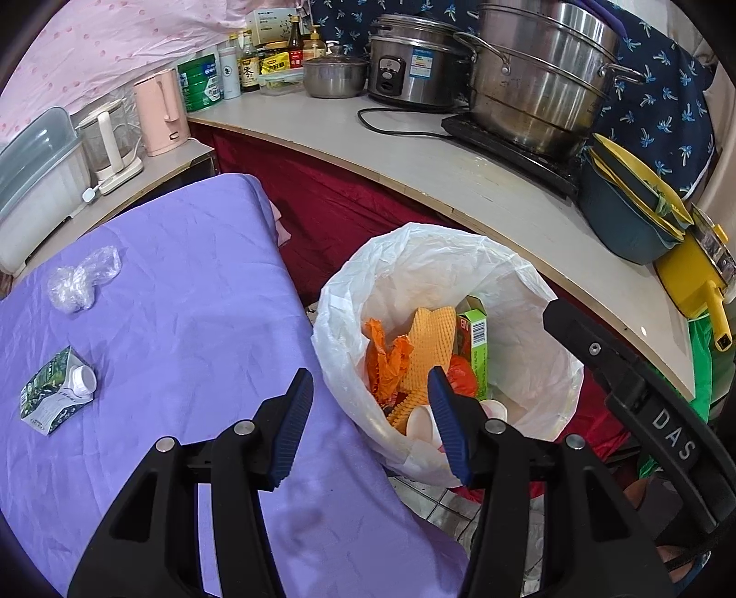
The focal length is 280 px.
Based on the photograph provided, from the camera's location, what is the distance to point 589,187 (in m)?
0.344

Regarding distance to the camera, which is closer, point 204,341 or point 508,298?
point 204,341

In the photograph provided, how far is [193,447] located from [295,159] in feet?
1.978

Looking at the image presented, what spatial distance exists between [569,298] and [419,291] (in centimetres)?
20.2

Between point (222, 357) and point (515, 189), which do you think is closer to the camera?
point (222, 357)

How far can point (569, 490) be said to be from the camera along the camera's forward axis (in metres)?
0.045

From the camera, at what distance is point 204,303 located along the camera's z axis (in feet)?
0.880

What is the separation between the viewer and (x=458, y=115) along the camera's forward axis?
1.560 ft

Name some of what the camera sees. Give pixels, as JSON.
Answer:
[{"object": "carton", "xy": [55, 391]}]

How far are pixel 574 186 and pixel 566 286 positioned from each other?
22.1 cm

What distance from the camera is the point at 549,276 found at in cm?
29.6

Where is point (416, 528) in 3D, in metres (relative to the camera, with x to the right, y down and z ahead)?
(0.038, 0.185, 0.170)

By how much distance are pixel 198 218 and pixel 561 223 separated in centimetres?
54.6

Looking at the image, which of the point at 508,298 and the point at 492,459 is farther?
the point at 508,298

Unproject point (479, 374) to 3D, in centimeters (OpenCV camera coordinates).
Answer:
(14.9, 10.2, 35.2)

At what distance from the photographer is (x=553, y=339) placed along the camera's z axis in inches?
10.40

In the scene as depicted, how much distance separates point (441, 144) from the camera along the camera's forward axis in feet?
1.521

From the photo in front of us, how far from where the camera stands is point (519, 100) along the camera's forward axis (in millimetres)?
335
